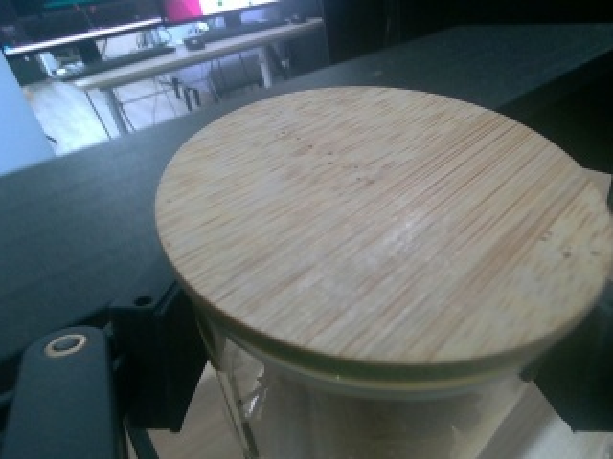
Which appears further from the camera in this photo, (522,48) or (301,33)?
(301,33)

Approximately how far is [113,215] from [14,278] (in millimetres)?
46

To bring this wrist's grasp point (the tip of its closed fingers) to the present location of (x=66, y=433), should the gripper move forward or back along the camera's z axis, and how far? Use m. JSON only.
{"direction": "back", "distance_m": 0.063}

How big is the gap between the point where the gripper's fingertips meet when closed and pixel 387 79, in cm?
24.2

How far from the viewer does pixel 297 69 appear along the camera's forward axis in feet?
6.411

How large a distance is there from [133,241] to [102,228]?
25mm

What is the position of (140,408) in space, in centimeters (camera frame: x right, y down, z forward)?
(-2.9, 3.1, 7.4)

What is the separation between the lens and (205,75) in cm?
305.2

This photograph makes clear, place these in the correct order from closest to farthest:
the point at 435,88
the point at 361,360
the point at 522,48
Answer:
the point at 361,360 → the point at 435,88 → the point at 522,48

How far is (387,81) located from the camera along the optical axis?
312 millimetres

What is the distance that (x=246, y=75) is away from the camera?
9.742 feet

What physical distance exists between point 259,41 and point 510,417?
161.0cm

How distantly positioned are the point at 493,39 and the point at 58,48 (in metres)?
1.630

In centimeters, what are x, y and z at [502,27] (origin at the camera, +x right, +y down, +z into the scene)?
(20.0, -20.6, 41.4)

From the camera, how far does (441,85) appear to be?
0.913ft

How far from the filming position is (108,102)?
1.632 m

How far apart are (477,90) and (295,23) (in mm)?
1669

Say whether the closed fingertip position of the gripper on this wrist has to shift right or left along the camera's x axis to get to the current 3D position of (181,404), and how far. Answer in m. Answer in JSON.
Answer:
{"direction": "left", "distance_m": 0.036}

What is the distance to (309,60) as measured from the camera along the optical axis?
1836mm

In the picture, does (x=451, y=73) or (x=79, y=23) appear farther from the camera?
(x=79, y=23)

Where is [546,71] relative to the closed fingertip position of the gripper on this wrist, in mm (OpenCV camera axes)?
(144, -111, 152)

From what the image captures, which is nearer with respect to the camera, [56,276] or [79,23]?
[56,276]

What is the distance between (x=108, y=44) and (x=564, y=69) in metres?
1.869

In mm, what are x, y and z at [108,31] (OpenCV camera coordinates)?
(-757, -759, 1609)

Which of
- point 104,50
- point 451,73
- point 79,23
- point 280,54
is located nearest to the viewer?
point 451,73

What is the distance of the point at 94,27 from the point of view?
1577mm

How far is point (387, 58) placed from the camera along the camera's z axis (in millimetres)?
385
